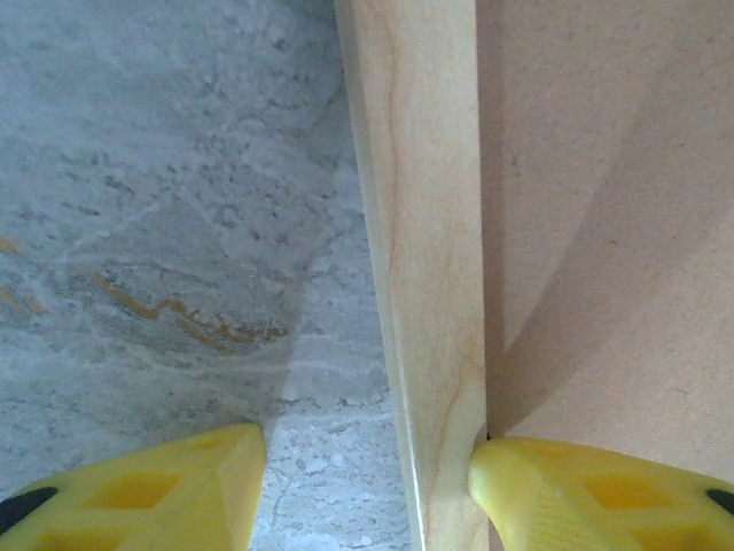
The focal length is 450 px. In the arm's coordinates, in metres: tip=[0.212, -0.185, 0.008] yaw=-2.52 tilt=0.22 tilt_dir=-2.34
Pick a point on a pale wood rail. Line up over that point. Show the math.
Pale wood rail: at (424, 230)
Spot straight below the gripper: (375, 435)
Error right in the image ≈ 0.007 m
Error up in the image ≈ 0.048 m
Image right, in the arm's axes = (cos(yaw), sin(yaw)) = (cos(-2.52), sin(-2.52)) = (-0.813, -0.582)
Image up, in the arm's axes = (-sin(yaw), cos(yaw)) = (0.582, -0.813)
Move = error right × image right + error up × image up = 0.007 × (-0.813, -0.582) + 0.048 × (0.582, -0.813) = (0.022, -0.043) m
Target = tip + move = (0.212, -0.185) + (0.022, -0.043) = (0.234, -0.228) m
Distance to move = √(0.022² + (-0.043)²) = 0.048 m
Lined up already (within 0.02 m)? 0.048 ≥ 0.02, so no
